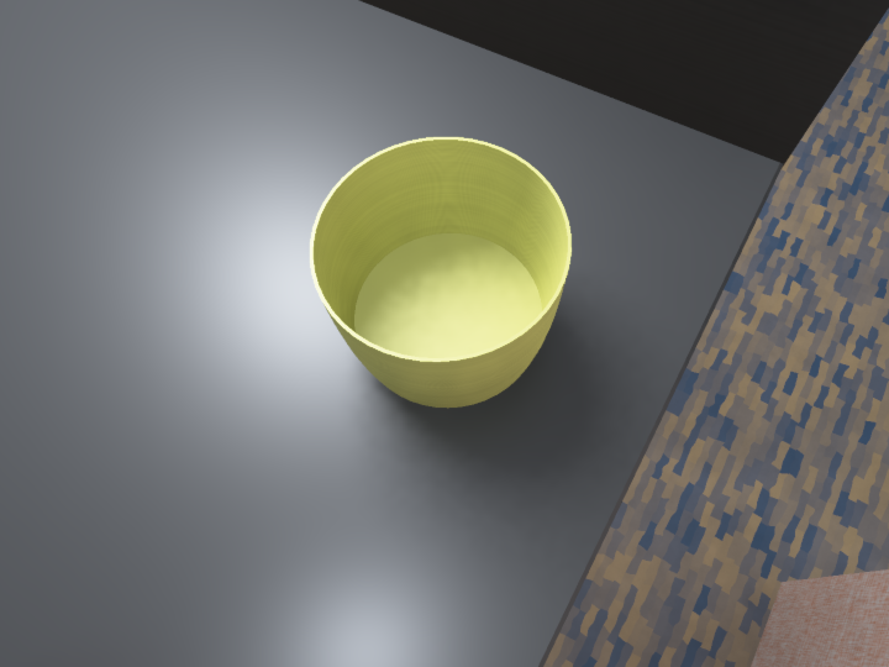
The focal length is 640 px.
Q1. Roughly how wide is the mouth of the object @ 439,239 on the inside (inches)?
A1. 4

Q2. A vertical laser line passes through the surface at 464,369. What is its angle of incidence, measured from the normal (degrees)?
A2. 89

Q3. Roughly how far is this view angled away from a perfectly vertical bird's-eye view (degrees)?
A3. 24

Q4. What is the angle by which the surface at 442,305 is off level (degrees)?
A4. 0

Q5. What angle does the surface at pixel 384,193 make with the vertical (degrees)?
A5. 2

